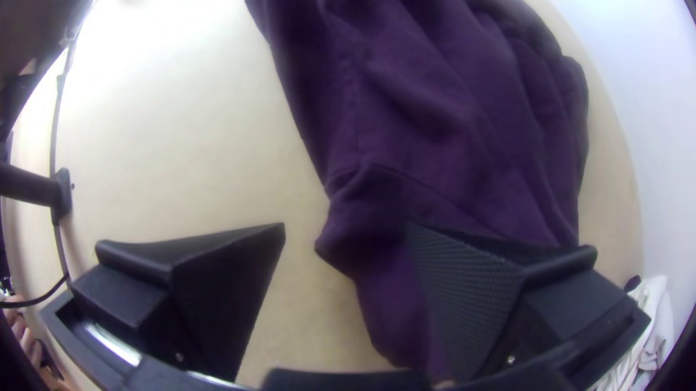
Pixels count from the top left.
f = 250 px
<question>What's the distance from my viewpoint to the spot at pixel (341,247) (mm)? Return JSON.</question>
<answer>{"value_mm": 120}</answer>
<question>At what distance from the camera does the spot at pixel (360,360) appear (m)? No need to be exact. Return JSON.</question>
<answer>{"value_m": 0.12}</answer>
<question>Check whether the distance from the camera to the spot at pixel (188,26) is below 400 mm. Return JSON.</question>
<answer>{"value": true}</answer>
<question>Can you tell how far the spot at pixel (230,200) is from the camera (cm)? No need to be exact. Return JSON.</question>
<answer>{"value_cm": 14}</answer>
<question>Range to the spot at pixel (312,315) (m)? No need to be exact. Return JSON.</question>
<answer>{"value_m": 0.13}</answer>
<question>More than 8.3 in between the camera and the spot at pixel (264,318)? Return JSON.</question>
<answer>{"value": false}</answer>
